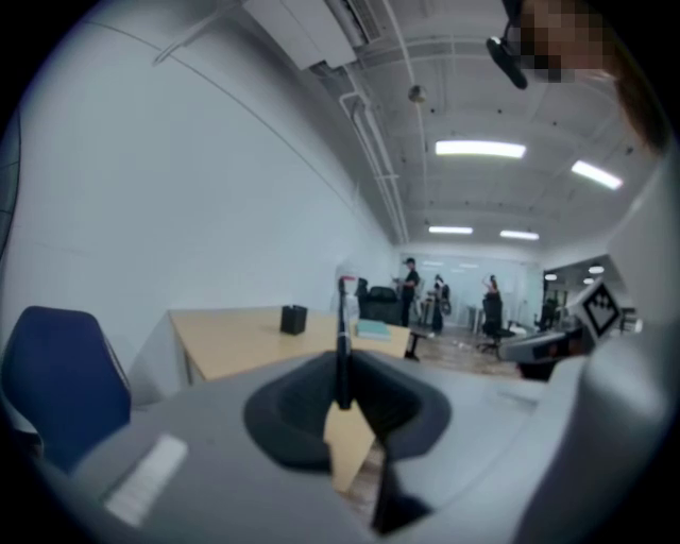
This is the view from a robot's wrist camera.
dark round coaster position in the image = not found
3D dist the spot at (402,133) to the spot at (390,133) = 0.6 feet
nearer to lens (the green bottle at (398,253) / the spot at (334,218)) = not in frame
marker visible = yes
